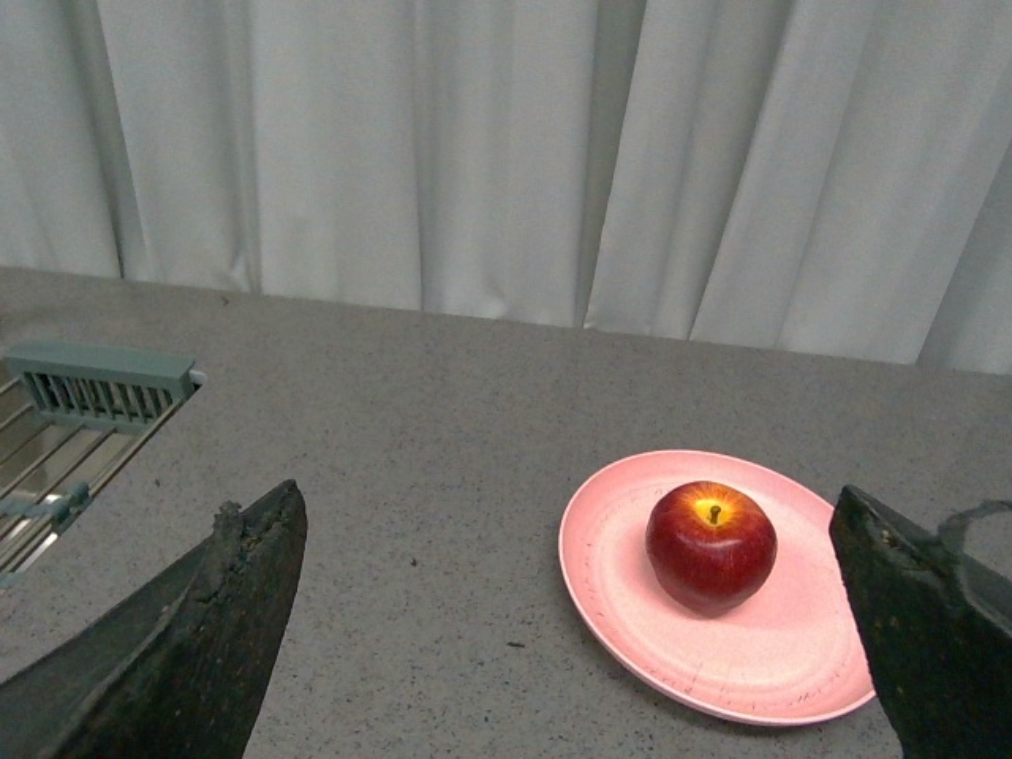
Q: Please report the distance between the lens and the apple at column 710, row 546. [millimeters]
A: 385 millimeters.
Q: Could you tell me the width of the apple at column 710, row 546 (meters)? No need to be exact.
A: 0.08 meters.
